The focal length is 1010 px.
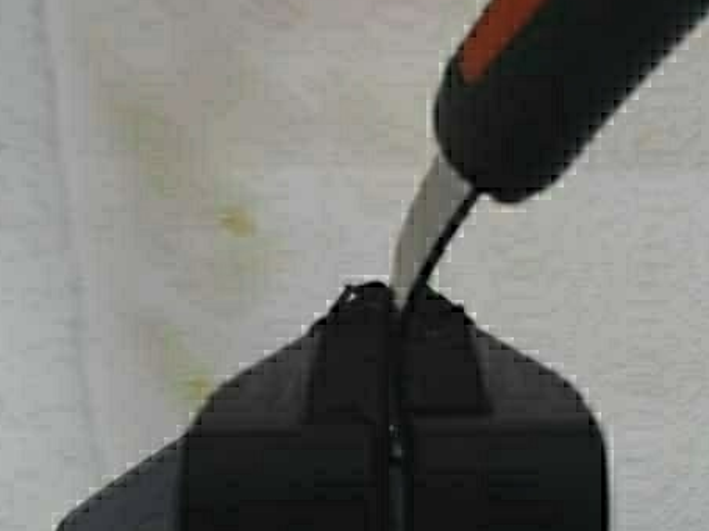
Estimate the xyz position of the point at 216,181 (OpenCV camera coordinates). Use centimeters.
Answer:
(-4.2, -2.5, 30.9)

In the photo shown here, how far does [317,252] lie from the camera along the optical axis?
312 millimetres

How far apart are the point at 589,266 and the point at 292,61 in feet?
0.349

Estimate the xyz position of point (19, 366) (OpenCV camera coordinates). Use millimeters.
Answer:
(-111, 33, 342)

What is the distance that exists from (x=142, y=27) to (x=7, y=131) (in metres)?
0.056

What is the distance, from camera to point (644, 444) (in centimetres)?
31.1

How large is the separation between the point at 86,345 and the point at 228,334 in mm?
47

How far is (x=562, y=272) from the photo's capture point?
0.979 feet

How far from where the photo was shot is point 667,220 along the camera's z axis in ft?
0.943

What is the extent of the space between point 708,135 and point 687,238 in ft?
0.103

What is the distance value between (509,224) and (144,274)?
116mm

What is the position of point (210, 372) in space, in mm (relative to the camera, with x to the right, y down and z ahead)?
(-47, 35, 333)

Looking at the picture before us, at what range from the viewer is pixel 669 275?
29.3 centimetres

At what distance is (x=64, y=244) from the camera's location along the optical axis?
0.322 metres

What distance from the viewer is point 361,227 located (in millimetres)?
306

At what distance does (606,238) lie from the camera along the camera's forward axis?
0.292 m

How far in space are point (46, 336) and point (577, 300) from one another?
0.172 meters

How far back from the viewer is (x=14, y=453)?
1.163ft
